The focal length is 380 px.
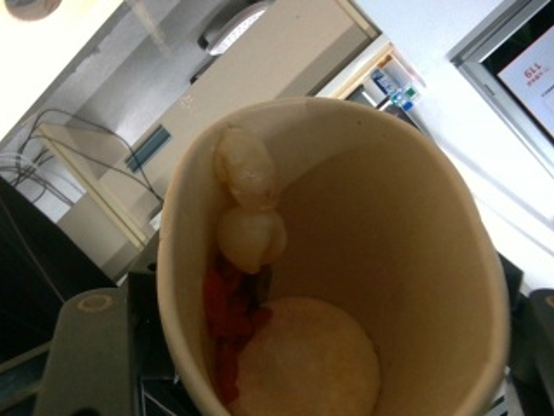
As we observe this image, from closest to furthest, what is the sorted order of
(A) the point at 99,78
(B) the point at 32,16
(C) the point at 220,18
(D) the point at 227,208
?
(D) the point at 227,208
(B) the point at 32,16
(A) the point at 99,78
(C) the point at 220,18

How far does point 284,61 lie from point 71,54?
1.087 metres

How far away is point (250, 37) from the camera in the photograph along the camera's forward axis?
1.389 metres

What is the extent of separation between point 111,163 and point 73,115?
326 mm

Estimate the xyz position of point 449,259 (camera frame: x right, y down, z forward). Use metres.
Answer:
(0.040, 0.012, 0.087)

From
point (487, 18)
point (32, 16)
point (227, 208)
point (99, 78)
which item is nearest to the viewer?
point (227, 208)

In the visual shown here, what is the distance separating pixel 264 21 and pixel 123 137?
111.3 cm

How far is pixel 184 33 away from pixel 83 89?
1.712 ft

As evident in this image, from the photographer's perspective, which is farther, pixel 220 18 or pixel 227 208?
pixel 220 18

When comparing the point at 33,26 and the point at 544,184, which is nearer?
the point at 33,26

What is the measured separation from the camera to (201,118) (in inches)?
56.07

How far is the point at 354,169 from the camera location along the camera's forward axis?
114 millimetres

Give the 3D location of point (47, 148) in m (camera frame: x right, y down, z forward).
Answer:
(-0.925, -0.241, 1.497)

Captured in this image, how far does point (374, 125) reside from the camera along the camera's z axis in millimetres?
98

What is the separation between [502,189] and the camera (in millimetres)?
1442

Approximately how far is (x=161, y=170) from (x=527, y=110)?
1321 millimetres

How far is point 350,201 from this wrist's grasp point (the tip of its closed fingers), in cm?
2.3

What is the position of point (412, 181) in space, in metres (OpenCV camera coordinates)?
(0.035, -0.007, 0.096)

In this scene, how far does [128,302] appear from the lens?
0.072 metres

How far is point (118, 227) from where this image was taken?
58.23 inches

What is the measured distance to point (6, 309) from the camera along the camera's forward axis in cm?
126.8

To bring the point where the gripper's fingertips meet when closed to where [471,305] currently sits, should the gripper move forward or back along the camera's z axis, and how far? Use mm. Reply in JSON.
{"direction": "back", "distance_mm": 35}

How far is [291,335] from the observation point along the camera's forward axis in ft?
0.465

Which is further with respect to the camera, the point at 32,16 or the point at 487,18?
the point at 487,18

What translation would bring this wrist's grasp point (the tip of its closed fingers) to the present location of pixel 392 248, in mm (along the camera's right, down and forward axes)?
(28, 4, 4)

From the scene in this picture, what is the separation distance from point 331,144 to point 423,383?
6.7 centimetres

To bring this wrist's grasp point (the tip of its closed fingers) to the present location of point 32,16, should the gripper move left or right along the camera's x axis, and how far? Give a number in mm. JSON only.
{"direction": "left", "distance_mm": 217}
